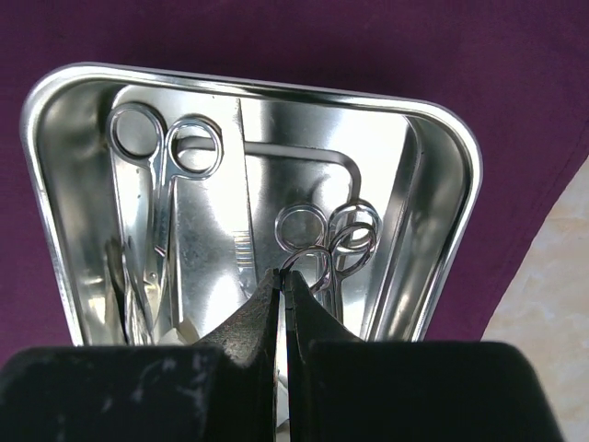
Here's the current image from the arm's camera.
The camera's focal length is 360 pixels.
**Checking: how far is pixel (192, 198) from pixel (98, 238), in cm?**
5.2 centimeters.

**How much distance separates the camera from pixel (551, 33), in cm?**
14.4 centimeters.

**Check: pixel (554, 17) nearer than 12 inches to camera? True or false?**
True.

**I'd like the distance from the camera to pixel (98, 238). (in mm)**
179 millimeters.

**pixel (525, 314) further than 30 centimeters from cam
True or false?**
False.

